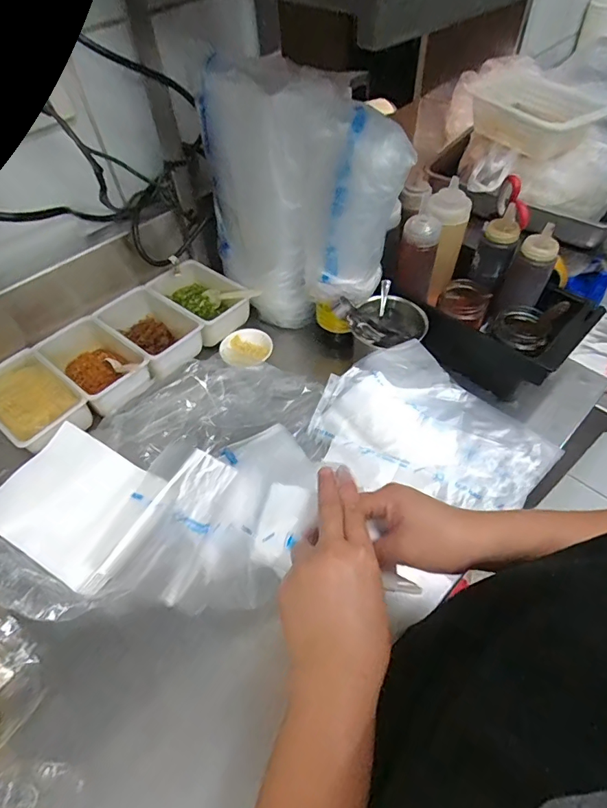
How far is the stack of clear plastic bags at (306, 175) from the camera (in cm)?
55.3
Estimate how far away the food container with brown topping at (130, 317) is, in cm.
62.3
